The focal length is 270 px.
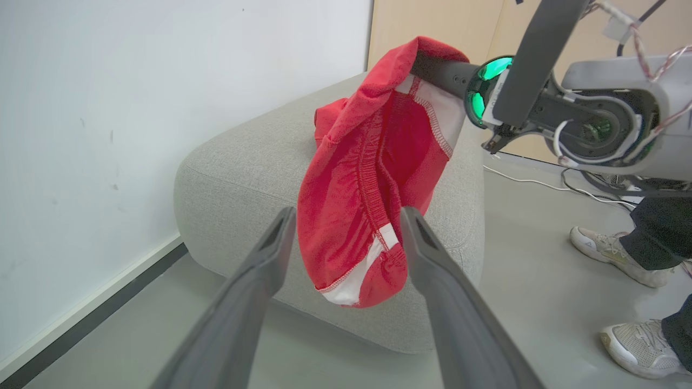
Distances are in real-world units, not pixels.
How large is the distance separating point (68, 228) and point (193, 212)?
21.0 centimetres

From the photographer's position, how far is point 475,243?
381mm

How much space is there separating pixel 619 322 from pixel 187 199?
1.006 meters

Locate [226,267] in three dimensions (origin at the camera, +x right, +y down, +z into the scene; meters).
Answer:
(-0.223, 0.114, 0.480)

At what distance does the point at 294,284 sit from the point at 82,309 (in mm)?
411

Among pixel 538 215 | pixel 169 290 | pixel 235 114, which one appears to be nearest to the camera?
pixel 169 290

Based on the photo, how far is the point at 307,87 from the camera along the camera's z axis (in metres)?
0.988

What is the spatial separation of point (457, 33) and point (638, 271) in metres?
1.040

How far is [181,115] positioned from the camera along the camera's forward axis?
1.817ft

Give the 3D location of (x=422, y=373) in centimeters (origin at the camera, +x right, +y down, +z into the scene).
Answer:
(14.6, 32.8, 50.3)

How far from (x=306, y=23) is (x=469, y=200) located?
81.4 cm

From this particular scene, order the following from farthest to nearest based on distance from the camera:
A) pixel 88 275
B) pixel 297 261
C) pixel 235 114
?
pixel 235 114
pixel 88 275
pixel 297 261

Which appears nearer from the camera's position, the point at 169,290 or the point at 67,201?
the point at 67,201

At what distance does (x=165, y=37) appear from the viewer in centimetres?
47.5

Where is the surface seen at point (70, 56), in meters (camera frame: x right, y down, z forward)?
(-0.410, -0.220, 0.357)

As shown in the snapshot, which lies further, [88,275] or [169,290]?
[169,290]

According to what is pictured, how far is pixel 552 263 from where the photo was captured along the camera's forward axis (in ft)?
2.456

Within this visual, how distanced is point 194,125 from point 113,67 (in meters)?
0.187

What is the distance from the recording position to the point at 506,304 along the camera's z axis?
631 mm

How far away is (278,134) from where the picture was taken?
498 mm

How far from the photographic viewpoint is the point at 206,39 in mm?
553

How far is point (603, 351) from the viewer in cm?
55.0
